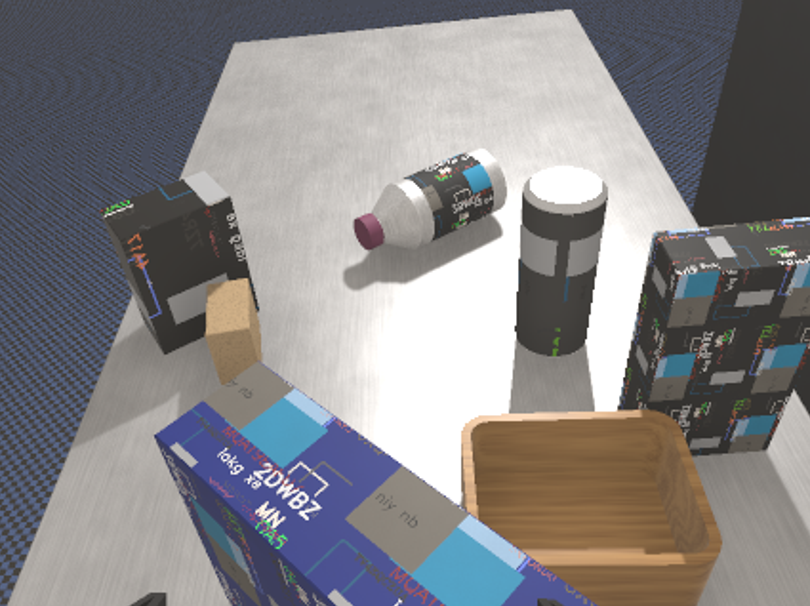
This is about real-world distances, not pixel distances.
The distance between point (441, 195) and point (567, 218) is 18.5 cm.
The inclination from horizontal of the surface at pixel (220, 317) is 0 deg.
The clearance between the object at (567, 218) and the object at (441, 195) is 11.2 cm.
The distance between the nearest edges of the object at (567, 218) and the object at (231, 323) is 19.5 cm.
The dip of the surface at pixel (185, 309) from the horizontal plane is 90 deg.
